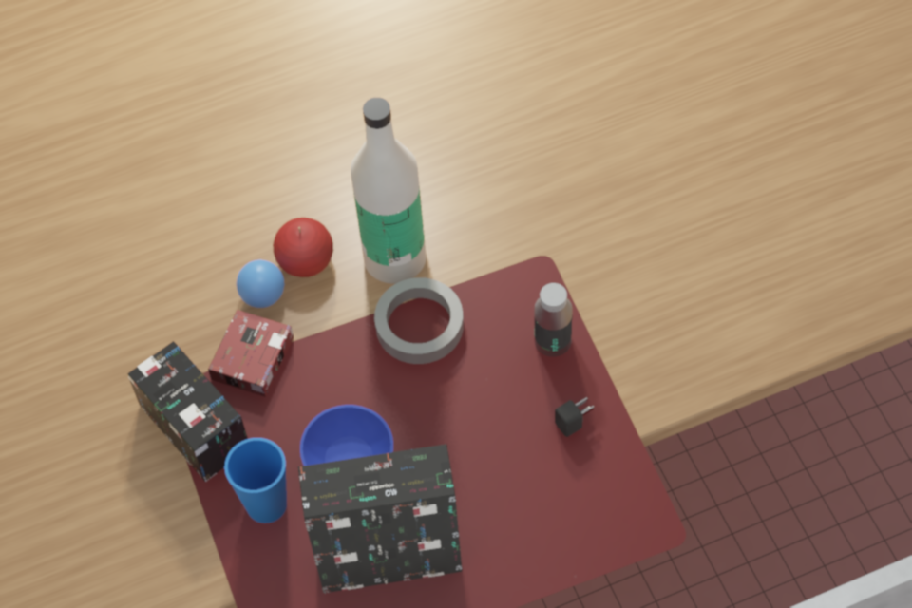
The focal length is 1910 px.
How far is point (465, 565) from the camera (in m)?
2.100
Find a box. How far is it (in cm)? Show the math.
Pixel: (382, 518)
Edges: (307, 530), (456, 507)
Span in pixels = sqrt((456 - 307)^2 + (530 - 507)^2) = 151 px
True span ≈ 15.4 cm
Distance = focal length * true span / span in pixels = 1910 * 15.4 / 151 = 194.8 cm
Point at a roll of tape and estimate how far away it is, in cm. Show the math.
Pixel: (419, 292)
Edges: (375, 320), (463, 320)
Span in pixels = 463 - 375 = 88 px
True span ≈ 10.2 cm
Distance = focal length * true span / span in pixels = 1910 * 10.2 / 88 = 221.4 cm
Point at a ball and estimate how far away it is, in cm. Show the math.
Pixel: (259, 283)
Edges: (260, 260), (260, 307)
Span in pixels = 307 - 260 = 47 px
True span ≈ 5.5 cm
Distance = focal length * true span / span in pixels = 1910 * 5.5 / 47 = 223.5 cm
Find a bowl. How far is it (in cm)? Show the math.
Pixel: (345, 435)
Edges: (301, 438), (387, 425)
Span in pixels = sqrt((387 - 301)^2 + (438 - 425)^2) = 87 px
True span ≈ 9.9 cm
Distance = focal length * true span / span in pixels = 1910 * 9.9 / 87 = 217.3 cm
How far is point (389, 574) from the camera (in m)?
2.071
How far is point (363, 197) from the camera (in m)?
2.142
